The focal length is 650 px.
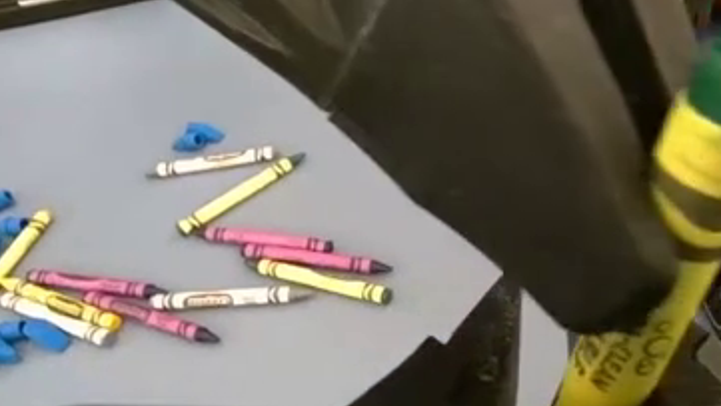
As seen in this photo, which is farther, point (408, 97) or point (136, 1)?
point (136, 1)

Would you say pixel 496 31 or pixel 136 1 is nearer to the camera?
pixel 496 31

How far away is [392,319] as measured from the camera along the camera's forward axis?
0.352 m

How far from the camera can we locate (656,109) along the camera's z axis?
2.40 inches

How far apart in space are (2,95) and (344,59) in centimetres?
56.9

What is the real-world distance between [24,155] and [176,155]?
0.117 metres

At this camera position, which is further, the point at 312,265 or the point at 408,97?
the point at 312,265

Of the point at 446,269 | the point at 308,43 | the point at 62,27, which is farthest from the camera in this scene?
the point at 62,27

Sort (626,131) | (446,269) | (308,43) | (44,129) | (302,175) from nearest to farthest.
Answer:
(626,131)
(308,43)
(446,269)
(302,175)
(44,129)

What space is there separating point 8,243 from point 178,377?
16.9 centimetres

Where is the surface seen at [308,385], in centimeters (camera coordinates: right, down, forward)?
(-2.4, 9.1, 33.8)

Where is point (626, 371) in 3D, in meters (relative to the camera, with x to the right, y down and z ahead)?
(0.027, 0.017, 0.063)

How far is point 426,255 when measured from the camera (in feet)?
1.228

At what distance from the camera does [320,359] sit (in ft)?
1.133

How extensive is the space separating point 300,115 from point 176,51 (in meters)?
0.150

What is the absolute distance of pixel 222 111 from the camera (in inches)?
19.51

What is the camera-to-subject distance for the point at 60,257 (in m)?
0.431

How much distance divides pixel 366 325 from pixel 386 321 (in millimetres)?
11

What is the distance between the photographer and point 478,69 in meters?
0.060

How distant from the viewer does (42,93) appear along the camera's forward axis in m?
0.553

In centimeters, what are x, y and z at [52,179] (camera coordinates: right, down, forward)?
(-20.9, -1.8, 48.2)

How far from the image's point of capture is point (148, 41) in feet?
1.895

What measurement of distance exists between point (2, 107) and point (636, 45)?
57.9 cm
